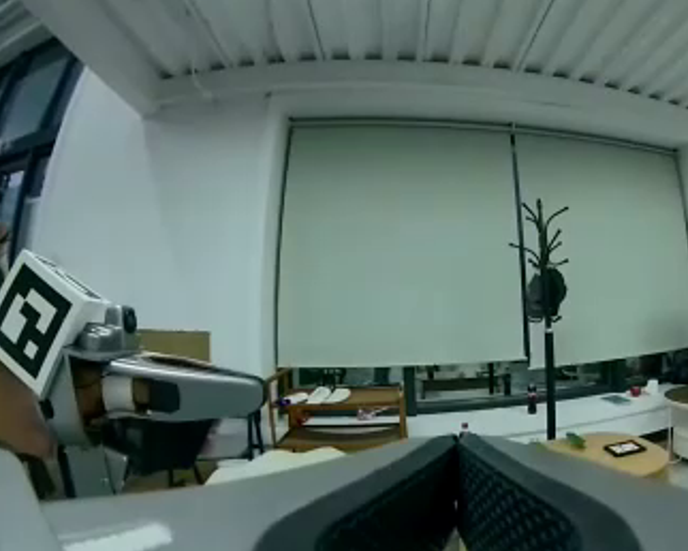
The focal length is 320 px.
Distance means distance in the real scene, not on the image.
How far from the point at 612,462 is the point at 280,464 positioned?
1405 mm

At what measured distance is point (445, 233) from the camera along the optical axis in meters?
2.135

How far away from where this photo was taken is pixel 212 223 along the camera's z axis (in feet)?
7.317

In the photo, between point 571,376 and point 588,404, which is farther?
point 571,376

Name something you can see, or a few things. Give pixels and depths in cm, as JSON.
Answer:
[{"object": "table", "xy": [629, 460], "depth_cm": 79.4}]

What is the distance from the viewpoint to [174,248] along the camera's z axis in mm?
2266

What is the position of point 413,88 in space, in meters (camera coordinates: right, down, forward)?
(0.413, -1.313, 2.050)

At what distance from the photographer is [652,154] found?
6.141 ft

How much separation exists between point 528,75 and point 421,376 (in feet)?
7.977

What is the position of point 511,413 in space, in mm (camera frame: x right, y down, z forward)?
(1074, 961, 1868)

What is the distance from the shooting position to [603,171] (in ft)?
6.397

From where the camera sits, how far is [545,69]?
1.802 meters

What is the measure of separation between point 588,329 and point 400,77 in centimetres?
228.8

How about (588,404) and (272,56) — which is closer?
(588,404)

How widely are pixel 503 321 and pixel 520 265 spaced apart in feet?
1.380

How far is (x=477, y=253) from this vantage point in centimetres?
207.7

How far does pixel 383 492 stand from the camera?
7.4cm
